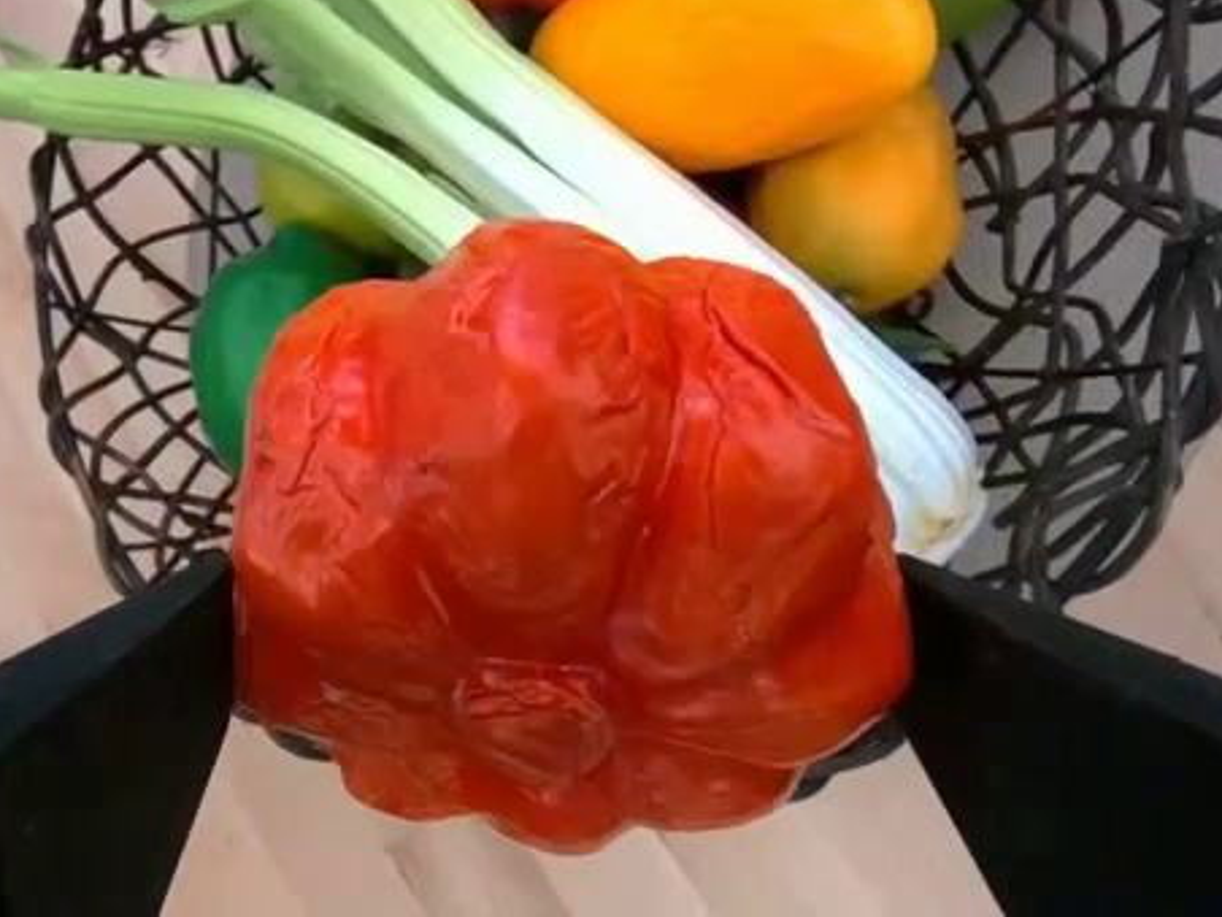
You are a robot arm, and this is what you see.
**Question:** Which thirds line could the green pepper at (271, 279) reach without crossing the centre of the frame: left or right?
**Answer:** left

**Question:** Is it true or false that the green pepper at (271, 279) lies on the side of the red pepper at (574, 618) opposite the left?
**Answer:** false

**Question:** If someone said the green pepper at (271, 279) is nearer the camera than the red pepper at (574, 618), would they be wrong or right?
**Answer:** wrong

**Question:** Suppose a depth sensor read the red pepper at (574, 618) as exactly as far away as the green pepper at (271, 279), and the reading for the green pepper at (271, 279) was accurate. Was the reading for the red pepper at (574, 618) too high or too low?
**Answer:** too high

